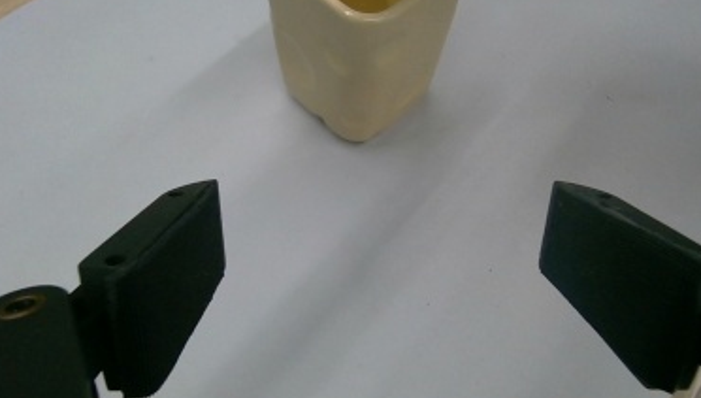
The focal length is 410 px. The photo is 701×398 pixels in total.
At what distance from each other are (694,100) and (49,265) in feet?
1.462

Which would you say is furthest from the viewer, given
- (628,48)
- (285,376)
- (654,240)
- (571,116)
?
(628,48)

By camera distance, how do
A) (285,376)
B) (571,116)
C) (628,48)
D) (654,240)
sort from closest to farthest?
1. (654,240)
2. (285,376)
3. (571,116)
4. (628,48)

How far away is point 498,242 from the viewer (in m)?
0.250

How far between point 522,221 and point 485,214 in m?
0.024

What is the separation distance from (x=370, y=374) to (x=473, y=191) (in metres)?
0.128

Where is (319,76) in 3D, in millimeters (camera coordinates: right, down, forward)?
(-17, -67, 225)

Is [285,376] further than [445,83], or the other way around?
[445,83]

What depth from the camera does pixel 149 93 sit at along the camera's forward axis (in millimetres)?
284

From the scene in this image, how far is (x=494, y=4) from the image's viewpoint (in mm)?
323

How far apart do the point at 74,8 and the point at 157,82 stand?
0.322ft

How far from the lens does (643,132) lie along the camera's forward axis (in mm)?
283

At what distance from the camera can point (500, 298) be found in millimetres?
237

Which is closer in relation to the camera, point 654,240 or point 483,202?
point 654,240

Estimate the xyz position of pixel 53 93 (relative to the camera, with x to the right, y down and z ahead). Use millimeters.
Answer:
(-204, -73, 282)

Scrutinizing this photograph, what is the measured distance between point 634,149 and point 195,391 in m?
0.316

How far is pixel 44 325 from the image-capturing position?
0.199 feet

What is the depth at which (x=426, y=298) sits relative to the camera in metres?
0.236

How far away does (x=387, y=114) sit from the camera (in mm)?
252

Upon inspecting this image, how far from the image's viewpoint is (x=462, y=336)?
0.229m

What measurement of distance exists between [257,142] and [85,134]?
11.3 centimetres

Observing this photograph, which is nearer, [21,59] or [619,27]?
[21,59]

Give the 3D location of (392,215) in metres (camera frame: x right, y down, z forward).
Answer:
(0.027, 0.011, 0.255)
